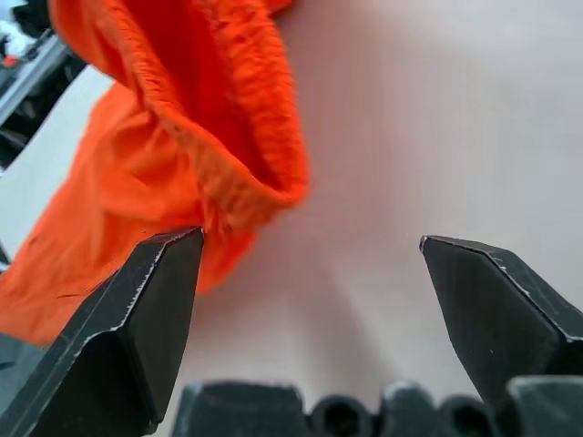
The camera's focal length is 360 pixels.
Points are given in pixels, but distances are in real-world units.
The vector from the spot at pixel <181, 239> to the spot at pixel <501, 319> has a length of 0.07 m.
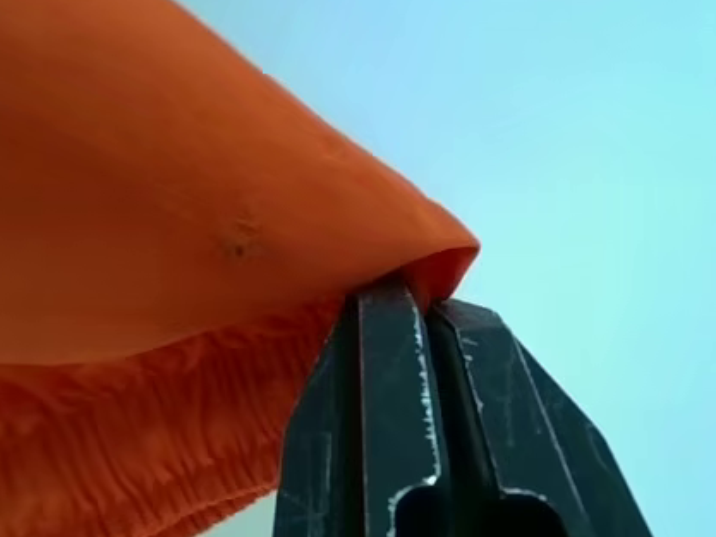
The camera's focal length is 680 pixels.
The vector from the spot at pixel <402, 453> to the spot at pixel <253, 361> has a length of 0.04 m.
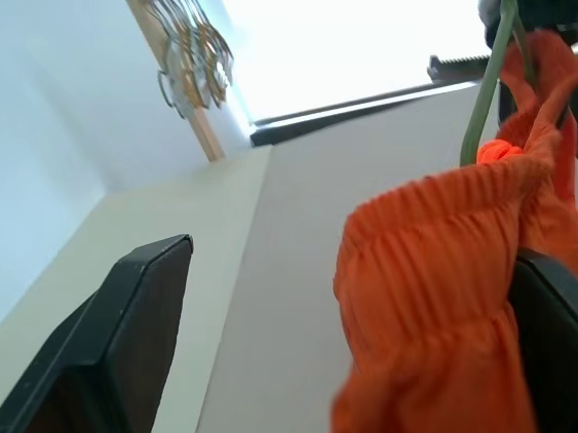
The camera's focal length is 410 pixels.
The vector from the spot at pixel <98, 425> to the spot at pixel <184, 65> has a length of 0.78 m.
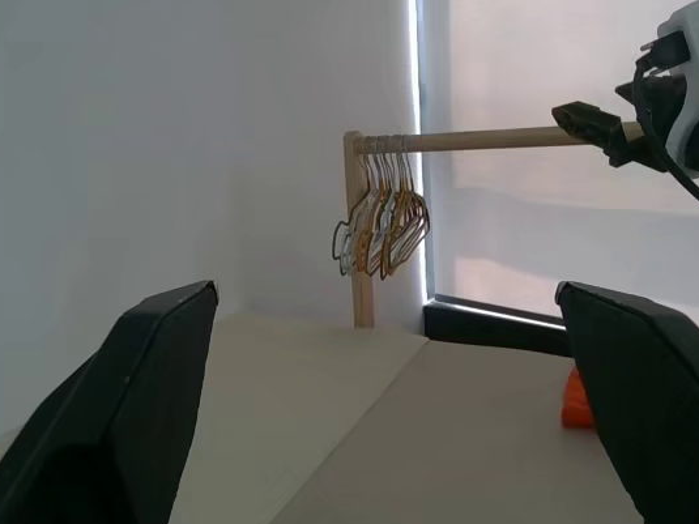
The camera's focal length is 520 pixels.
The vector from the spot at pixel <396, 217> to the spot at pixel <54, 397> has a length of 0.79 m.
